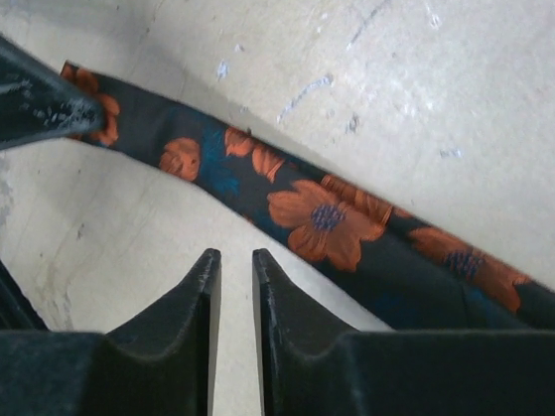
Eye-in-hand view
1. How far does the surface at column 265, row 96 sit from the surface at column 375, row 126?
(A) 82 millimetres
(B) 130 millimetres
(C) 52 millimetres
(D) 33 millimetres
C
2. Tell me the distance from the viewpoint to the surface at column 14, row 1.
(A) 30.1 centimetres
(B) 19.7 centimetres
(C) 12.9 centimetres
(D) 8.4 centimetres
A
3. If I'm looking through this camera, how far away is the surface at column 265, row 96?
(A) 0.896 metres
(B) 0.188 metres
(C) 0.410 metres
B
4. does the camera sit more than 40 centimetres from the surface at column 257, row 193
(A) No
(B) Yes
A
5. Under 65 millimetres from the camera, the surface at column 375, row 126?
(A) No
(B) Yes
A
